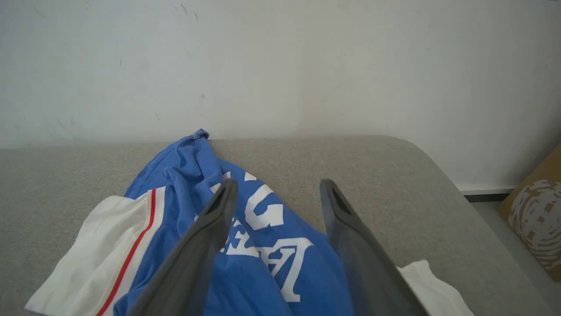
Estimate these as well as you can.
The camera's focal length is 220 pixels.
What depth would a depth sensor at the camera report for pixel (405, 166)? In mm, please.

350 mm

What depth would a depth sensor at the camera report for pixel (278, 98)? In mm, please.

478 mm

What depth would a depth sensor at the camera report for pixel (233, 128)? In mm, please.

527 mm

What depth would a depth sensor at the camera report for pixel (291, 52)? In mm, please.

419 mm

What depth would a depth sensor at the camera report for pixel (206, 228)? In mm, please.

78 mm

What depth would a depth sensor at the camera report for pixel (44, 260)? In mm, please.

228 mm

